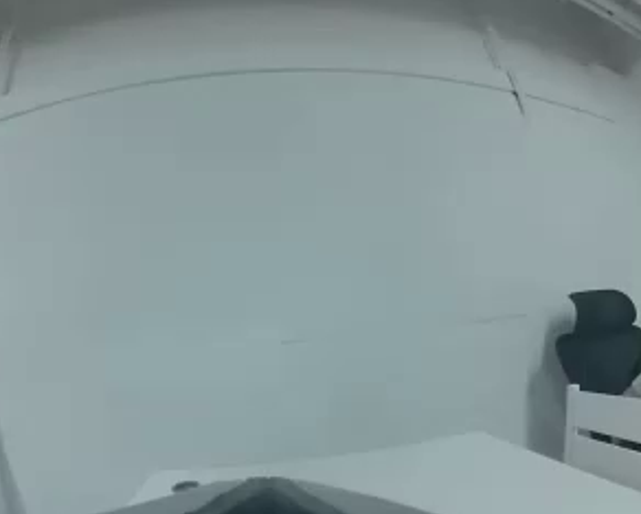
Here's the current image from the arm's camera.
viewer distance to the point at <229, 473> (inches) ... 26.4
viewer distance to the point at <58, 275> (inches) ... 37.7
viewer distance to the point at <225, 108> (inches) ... 48.3
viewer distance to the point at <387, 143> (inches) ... 51.8
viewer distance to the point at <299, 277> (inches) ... 43.9
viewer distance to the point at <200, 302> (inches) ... 40.6
